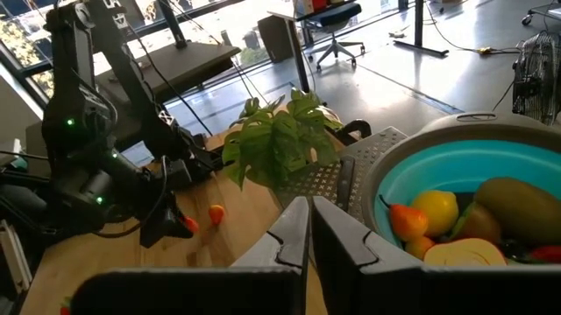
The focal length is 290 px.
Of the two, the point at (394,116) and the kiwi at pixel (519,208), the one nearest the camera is the kiwi at pixel (519,208).
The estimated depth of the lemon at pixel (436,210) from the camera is twenty-six centimetres.
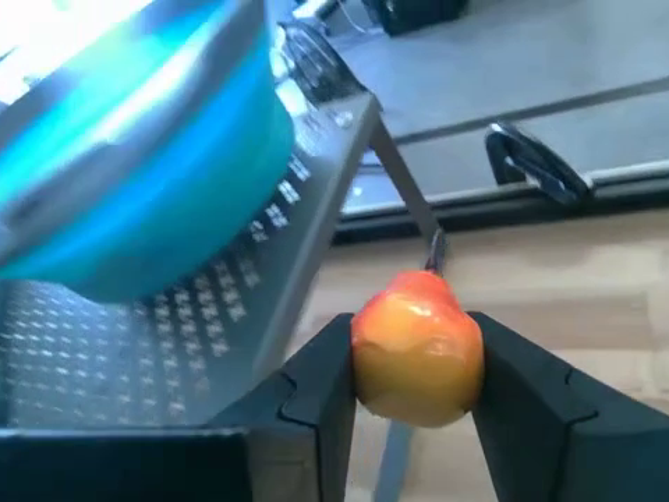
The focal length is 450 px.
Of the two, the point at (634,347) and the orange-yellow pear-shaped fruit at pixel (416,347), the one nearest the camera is the orange-yellow pear-shaped fruit at pixel (416,347).
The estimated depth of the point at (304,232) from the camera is eighteen centimetres.
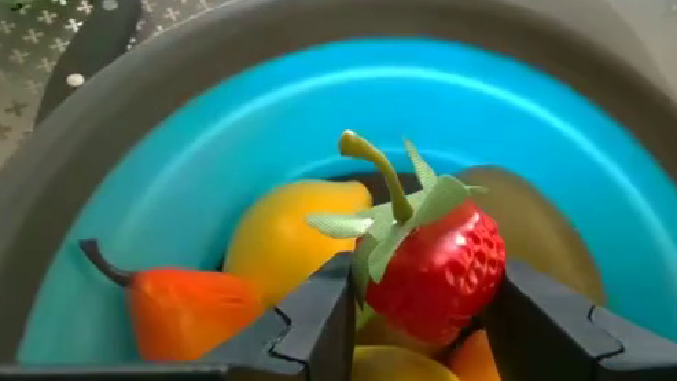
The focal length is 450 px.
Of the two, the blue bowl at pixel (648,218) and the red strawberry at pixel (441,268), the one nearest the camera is the red strawberry.
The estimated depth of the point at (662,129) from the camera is twelve centimetres.
